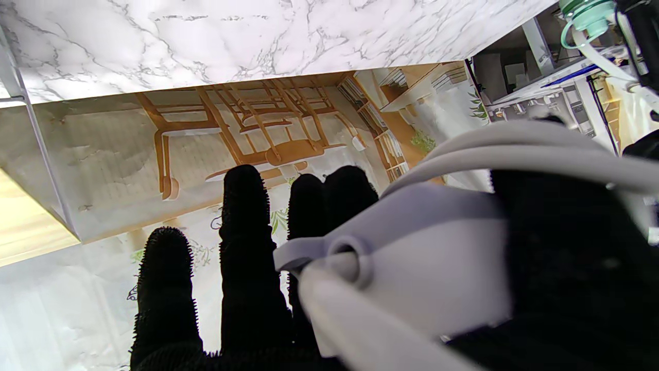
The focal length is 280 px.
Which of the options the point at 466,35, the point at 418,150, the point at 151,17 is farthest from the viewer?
the point at 418,150

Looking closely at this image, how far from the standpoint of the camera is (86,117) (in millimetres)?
547

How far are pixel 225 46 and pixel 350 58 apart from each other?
243 mm

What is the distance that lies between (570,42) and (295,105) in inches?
27.41

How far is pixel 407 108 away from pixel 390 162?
345 millimetres

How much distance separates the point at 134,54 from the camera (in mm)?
311

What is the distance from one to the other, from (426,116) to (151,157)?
1.029 metres

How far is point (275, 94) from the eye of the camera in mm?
834

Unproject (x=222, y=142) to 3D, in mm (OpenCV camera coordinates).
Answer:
(-235, -108, 665)

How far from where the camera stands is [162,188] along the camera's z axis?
56.4cm

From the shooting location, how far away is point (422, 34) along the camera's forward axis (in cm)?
52.2

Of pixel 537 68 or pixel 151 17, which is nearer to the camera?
pixel 151 17

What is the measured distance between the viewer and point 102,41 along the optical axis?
0.913 ft

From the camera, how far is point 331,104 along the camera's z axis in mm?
927

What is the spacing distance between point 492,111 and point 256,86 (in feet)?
6.369

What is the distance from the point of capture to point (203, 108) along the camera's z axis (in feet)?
2.243

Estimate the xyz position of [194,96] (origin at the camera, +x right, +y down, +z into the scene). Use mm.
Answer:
(-314, -227, 693)

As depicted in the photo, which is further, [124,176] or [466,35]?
[466,35]

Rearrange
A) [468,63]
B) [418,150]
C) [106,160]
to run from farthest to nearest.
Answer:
[468,63]
[418,150]
[106,160]

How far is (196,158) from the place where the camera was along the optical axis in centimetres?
62.0

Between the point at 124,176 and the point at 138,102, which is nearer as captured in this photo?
the point at 124,176

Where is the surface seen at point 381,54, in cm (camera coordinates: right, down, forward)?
(11.6, -25.9, 54.5)

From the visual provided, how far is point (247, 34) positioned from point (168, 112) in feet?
1.262
